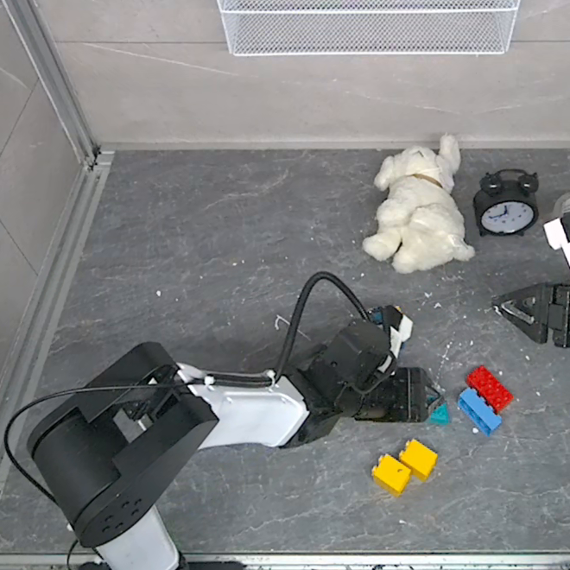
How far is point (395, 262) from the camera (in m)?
1.039
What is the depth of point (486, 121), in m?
1.226
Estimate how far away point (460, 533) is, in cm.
79.9
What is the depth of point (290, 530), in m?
0.801
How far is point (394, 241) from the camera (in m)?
1.042
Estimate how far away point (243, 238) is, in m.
1.096
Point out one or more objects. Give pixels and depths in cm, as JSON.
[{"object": "yellow lego brick", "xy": [421, 461], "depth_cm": 83.1}, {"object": "yellow lego brick", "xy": [394, 475], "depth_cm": 81.8}]
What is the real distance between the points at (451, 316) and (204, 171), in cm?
54.1
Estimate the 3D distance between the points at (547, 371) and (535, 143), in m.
0.497
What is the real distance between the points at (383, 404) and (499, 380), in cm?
23.2
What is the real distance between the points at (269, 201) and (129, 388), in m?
0.671
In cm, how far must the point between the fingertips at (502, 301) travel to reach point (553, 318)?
8.8
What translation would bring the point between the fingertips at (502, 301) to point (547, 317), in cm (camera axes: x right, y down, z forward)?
2.8, 0.3, -8.8
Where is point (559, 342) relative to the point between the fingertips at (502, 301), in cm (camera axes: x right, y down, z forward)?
3.8, 2.7, -9.9
